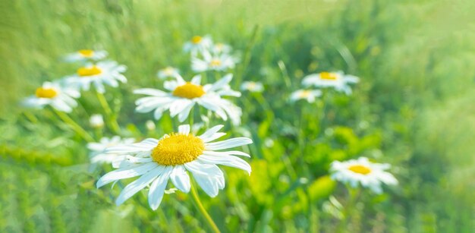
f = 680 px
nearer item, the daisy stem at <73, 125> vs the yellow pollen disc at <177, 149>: The yellow pollen disc.
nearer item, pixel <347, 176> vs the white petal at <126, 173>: The white petal at <126, 173>.
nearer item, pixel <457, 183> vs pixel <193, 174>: Pixel <193, 174>.
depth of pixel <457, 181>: 0.40 m.
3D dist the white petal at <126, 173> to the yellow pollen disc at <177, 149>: 0.02 m.
